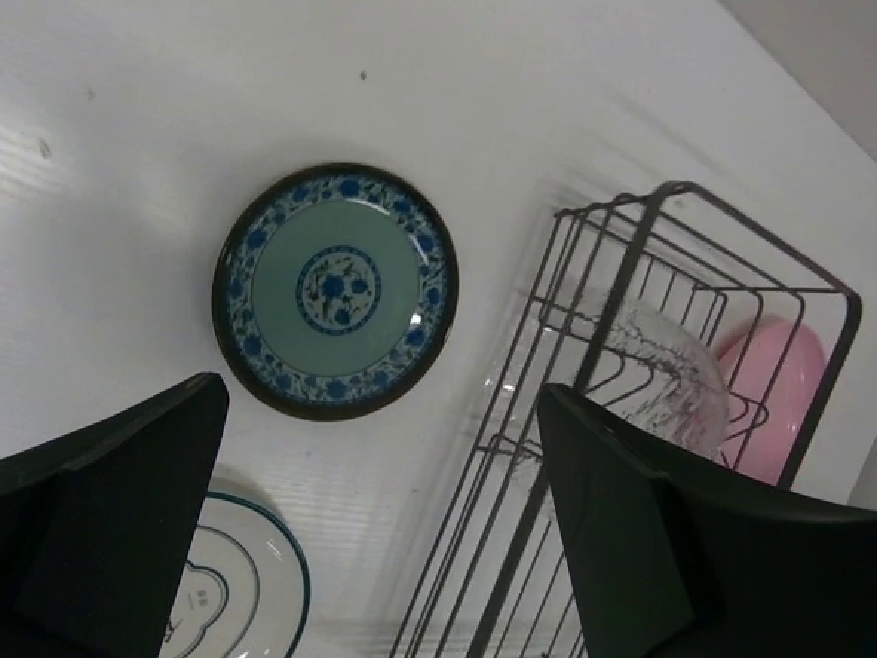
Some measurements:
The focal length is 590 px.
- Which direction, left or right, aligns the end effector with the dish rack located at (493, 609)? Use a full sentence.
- Compared with the jaws, the dish rack located at (493, 609) is off to the right.
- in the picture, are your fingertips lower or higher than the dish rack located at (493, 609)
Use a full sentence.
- In the picture, the fingertips appear higher than the dish rack located at (493, 609).
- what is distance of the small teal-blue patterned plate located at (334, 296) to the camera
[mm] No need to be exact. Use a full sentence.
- By my estimate, the small teal-blue patterned plate located at (334, 296) is 345 millimeters from the camera.
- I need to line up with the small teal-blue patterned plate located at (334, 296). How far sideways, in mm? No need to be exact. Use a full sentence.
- Lining my fingers up with the small teal-blue patterned plate located at (334, 296) takes a sideways move of 35 millimeters to the left.
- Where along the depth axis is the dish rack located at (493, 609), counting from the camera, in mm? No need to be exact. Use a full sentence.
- From the viewpoint of this photo, the dish rack located at (493, 609) is 323 millimeters away.
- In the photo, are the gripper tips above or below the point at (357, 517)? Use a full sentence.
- The gripper tips appear above the point at (357, 517) in the photo.
